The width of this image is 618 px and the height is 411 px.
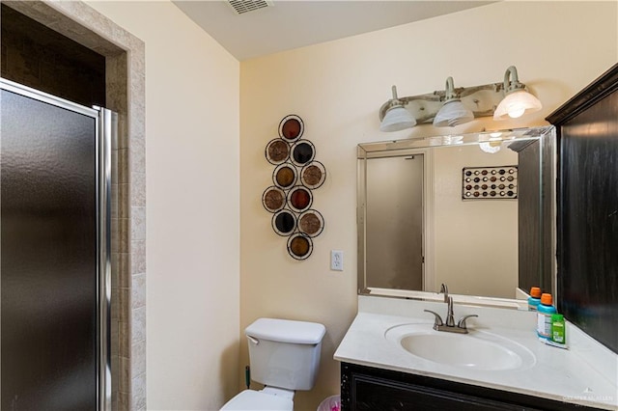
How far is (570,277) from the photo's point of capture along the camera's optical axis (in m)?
1.26

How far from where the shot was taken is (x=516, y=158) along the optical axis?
4.76 ft

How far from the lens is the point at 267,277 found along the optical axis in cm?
193

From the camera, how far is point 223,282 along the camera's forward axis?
185 centimetres

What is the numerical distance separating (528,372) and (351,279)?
0.88 m

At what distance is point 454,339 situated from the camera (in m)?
1.38

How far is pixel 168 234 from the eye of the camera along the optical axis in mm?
1438

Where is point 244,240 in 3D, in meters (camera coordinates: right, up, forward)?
(-0.43, -0.24, 1.99)

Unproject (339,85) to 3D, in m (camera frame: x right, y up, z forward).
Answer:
(0.18, 0.72, 1.77)

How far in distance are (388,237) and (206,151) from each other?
115 centimetres

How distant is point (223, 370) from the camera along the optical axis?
1845mm

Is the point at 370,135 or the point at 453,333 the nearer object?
the point at 453,333

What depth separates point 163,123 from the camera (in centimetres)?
142

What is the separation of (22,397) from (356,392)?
1.13 m

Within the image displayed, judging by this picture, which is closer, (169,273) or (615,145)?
(615,145)

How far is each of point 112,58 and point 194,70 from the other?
0.44m

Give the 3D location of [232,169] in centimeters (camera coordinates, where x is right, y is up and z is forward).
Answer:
(-50, 24, 194)

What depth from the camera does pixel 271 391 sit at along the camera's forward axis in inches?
64.9

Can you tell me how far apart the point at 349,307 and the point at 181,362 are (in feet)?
3.06

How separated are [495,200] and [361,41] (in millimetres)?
1140

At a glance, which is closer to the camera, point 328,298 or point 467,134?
point 467,134
